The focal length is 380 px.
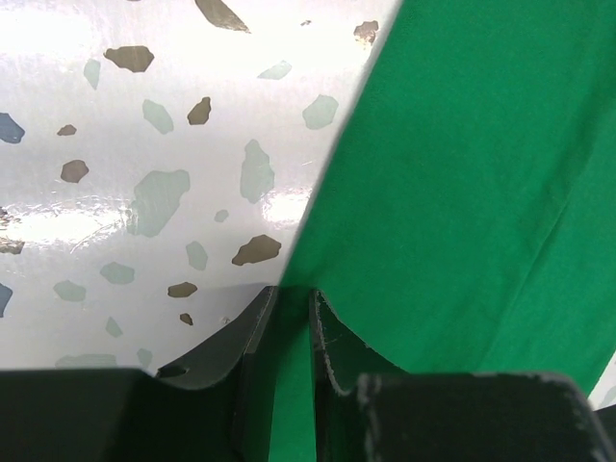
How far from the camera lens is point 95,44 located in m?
0.11

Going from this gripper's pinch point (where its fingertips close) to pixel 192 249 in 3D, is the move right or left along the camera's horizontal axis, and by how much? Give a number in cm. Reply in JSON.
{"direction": "left", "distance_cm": 3.6}

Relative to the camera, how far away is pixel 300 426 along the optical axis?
17.3 cm

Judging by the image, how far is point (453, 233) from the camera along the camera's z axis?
0.17 meters

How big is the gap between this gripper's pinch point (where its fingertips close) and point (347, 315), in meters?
0.03

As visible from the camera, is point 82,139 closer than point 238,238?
Yes

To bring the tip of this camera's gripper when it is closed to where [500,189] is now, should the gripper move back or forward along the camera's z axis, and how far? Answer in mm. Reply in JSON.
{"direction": "forward", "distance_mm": 22}

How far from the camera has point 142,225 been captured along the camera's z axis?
12.9 cm

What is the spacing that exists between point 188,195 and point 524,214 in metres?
0.15

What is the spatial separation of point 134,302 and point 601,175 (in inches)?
8.68

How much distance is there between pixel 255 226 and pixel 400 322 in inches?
3.29

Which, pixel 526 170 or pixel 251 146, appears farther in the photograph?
pixel 526 170

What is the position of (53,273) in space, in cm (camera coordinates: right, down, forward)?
(-8.8, 1.3, 12.5)

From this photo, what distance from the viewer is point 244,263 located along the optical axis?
5.69 inches

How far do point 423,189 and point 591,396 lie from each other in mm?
205

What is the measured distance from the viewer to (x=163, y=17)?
0.372 ft

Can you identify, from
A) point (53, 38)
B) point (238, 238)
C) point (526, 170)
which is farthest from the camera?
point (526, 170)

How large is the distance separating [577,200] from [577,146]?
0.03 m

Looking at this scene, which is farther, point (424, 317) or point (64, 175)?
point (424, 317)

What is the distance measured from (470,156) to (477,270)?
5.6 cm

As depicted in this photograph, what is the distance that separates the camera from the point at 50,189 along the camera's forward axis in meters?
0.12

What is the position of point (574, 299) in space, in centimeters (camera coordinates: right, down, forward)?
(14.5, 3.7, 20.7)

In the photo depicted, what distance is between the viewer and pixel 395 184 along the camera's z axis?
0.15 meters

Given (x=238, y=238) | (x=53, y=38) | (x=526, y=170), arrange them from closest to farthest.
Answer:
(x=53, y=38)
(x=238, y=238)
(x=526, y=170)

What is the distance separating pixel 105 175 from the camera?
12.1cm

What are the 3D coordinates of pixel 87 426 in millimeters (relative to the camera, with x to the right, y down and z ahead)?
(-19, 16, 30)

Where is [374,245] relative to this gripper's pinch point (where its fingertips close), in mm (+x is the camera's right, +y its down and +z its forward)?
(34, -19, 11)
